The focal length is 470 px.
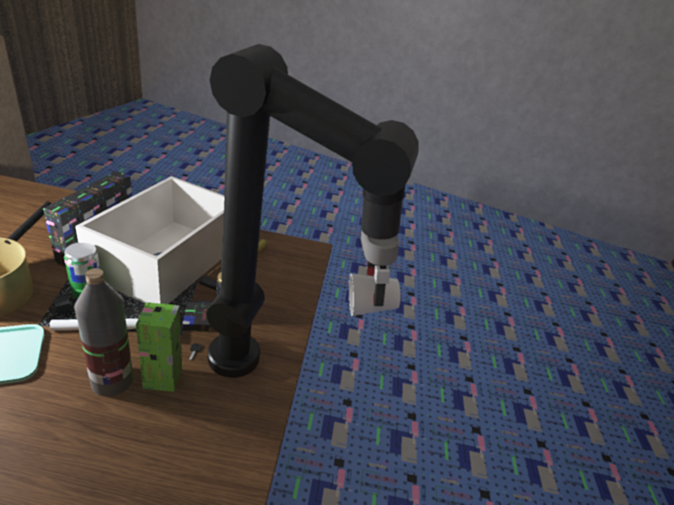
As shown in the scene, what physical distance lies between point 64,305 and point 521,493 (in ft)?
6.165

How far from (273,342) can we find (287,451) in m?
0.930

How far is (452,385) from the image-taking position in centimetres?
239.4

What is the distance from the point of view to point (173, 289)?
128.9 cm

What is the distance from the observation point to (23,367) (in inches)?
41.43

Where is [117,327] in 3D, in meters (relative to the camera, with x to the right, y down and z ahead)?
(-0.443, 0.152, 0.943)

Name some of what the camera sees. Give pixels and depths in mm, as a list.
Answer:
- bottle [104,336]: 930 mm
- jar [79,264]: 1179 mm
- cup [367,292]: 911 mm
- box [196,316]: 1232 mm

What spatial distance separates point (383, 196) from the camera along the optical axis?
79.1cm

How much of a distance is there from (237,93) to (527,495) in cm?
200.9

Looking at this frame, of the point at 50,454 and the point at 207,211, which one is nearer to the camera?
the point at 50,454

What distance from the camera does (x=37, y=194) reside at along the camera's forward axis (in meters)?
1.630

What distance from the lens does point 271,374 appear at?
1.151 meters

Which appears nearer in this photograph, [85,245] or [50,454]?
[50,454]

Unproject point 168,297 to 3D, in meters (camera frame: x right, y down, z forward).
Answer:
(-0.462, 0.123, 1.280)

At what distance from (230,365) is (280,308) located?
280 millimetres

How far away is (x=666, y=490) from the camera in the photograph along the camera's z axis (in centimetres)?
209.3

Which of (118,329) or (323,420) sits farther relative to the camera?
(323,420)

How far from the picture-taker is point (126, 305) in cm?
126.3
